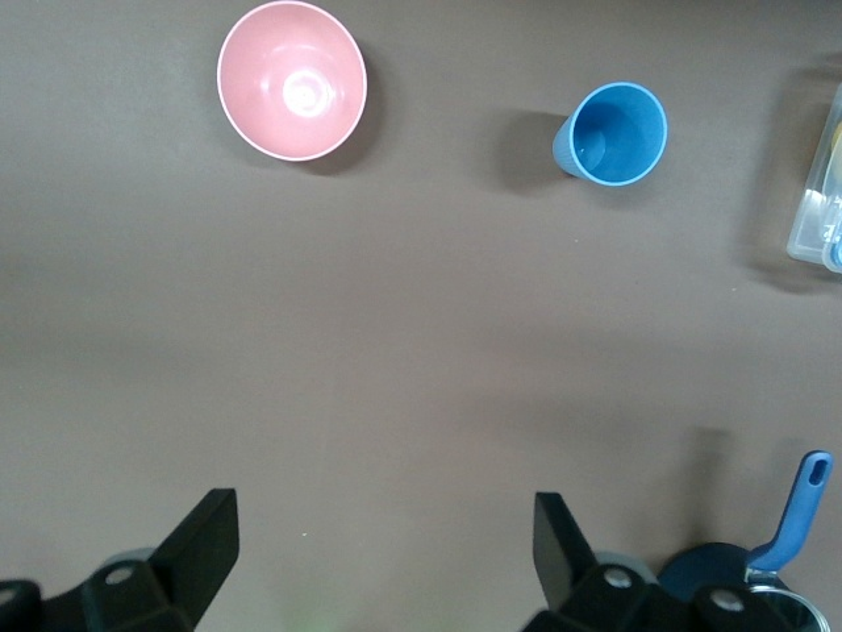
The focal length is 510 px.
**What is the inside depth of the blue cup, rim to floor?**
101 mm

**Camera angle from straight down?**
13°

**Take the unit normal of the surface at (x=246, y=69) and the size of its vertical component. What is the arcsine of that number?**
39°

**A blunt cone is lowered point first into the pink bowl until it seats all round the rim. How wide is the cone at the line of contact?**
125 mm

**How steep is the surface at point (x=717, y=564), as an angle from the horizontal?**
88°

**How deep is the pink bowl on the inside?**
42 mm

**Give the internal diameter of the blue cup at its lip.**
77 mm

